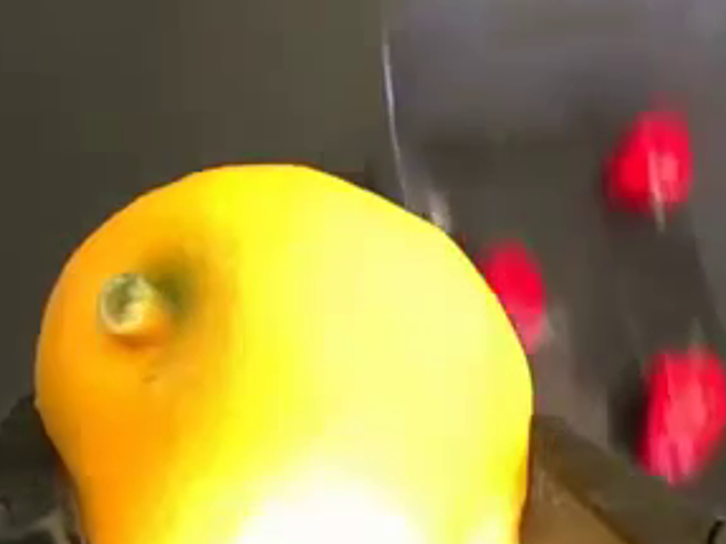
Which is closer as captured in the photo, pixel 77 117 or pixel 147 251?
pixel 147 251

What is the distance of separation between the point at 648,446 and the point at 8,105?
284 mm

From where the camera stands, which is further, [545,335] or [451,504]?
[545,335]

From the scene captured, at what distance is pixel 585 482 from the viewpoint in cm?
8.2

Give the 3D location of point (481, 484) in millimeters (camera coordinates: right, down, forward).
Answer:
(12, 22, 87)

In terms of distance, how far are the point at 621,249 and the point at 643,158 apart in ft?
0.119

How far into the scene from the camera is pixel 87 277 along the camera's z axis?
89 millimetres

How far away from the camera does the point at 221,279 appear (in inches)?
3.26

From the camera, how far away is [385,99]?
1.173 feet

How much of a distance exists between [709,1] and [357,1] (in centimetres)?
14.4

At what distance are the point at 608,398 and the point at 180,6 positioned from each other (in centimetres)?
24.3

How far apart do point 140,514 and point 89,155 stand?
27.5cm

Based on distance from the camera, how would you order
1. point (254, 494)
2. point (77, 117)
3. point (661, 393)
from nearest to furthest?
point (254, 494) < point (661, 393) < point (77, 117)

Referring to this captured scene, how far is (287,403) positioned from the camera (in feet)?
0.257

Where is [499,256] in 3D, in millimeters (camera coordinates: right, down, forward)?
(51, -5, 319)

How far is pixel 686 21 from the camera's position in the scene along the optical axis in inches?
12.42

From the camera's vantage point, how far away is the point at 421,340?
0.086 m

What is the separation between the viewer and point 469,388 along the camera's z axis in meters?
0.087

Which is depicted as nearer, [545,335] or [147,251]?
[147,251]

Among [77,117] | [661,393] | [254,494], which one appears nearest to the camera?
[254,494]

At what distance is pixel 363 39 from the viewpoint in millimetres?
369

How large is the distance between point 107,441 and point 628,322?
0.279 m

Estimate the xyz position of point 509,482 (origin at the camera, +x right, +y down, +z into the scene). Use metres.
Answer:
(0.016, 0.023, 0.090)
